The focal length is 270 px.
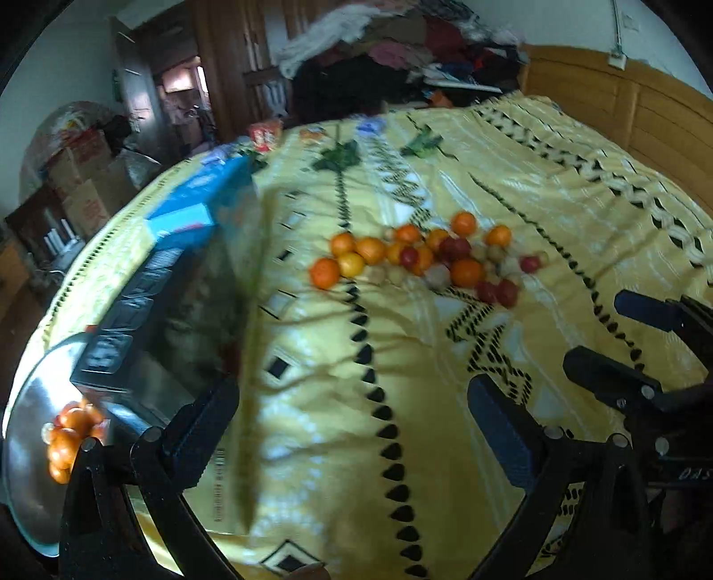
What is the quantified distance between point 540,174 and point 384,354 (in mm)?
634

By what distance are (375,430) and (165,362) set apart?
167mm

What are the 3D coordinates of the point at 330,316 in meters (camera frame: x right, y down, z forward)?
(-0.026, 0.021, 0.289)

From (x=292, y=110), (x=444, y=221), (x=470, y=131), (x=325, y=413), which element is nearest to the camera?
(x=325, y=413)

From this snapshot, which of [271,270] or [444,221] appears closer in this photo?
[271,270]

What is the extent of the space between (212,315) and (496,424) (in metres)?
0.22

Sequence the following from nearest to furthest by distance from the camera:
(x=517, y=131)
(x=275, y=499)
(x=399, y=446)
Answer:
(x=275, y=499)
(x=399, y=446)
(x=517, y=131)

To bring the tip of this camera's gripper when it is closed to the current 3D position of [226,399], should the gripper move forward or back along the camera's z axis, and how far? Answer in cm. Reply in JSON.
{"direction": "back", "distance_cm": 4.6}

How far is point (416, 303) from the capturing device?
0.30m

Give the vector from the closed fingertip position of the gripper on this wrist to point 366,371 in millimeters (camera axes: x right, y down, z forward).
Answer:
(10, 34, 116)

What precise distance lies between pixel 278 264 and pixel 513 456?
370mm

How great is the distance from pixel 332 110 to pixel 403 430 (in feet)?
5.13

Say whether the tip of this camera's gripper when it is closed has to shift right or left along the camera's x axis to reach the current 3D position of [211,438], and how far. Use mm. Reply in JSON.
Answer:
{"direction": "left", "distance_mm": 46}

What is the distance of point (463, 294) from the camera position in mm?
317

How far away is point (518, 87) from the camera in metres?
0.94

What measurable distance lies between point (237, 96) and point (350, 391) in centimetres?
217.0

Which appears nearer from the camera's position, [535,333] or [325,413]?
[325,413]

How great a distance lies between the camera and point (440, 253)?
35.1cm

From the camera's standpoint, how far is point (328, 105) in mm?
1244

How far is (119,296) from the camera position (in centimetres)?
15.8

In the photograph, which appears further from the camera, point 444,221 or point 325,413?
point 444,221

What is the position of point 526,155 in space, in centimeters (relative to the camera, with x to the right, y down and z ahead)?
(50.7, -42.3, 62.2)

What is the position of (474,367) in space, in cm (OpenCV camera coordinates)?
(10.8, 6.4, 22.8)

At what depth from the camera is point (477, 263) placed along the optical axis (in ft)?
1.04

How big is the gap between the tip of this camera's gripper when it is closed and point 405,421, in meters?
0.11

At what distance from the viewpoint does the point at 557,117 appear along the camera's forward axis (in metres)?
0.66

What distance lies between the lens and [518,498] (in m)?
0.14
